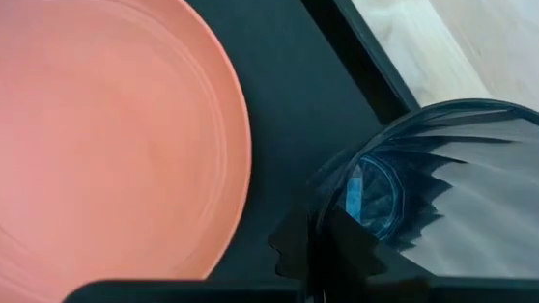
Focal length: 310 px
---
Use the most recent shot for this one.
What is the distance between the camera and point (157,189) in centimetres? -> approx. 22.4 centimeters
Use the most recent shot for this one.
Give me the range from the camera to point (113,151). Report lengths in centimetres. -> approx. 22.4 centimeters
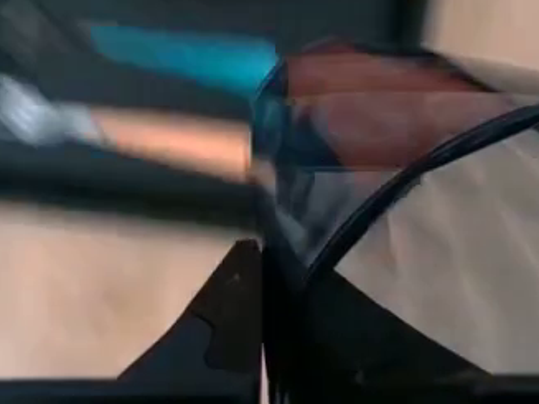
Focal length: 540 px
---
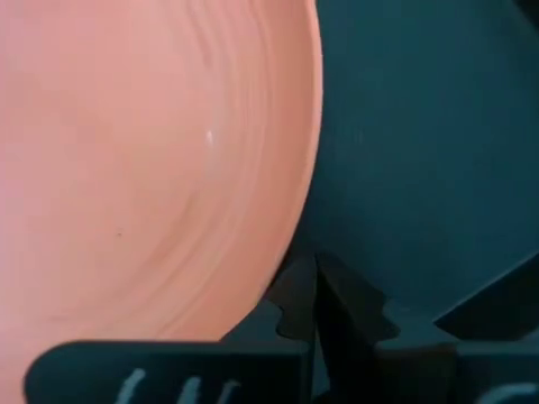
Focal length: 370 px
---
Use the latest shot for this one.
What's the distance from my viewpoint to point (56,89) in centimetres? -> approx. 14.4 centimeters
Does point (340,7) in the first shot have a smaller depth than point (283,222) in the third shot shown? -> nope
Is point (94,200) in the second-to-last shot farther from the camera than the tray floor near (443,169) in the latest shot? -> yep
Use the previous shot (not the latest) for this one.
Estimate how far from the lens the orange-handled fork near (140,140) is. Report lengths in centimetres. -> approx. 31.0 centimeters
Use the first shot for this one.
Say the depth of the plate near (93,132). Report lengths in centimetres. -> approx. 22.4 centimeters
